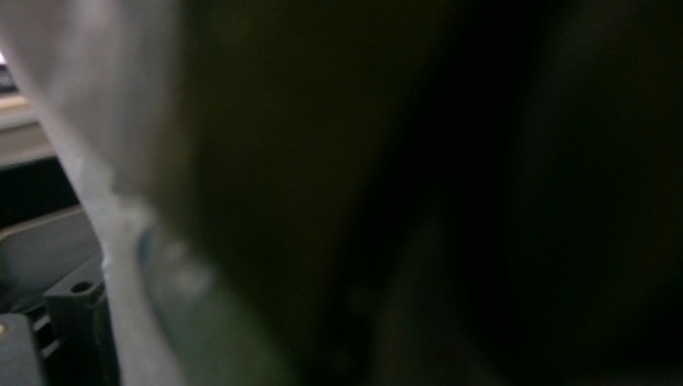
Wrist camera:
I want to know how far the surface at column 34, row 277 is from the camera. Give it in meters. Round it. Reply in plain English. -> The distance from the camera to the surface at column 34, row 277 is 0.88 meters.
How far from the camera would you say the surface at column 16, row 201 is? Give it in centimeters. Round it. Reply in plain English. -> From the lens, the surface at column 16, row 201 is about 74 centimeters away.
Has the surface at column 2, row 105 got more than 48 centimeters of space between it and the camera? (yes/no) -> yes
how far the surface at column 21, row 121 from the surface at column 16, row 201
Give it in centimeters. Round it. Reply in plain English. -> The real-world distance between the surface at column 21, row 121 and the surface at column 16, row 201 is approximately 66 centimeters.
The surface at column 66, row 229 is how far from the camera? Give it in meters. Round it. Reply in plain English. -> The distance from the camera to the surface at column 66, row 229 is 1.06 meters.
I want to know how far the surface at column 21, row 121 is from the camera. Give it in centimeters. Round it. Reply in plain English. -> The surface at column 21, row 121 lies at roughly 119 centimeters from the camera.
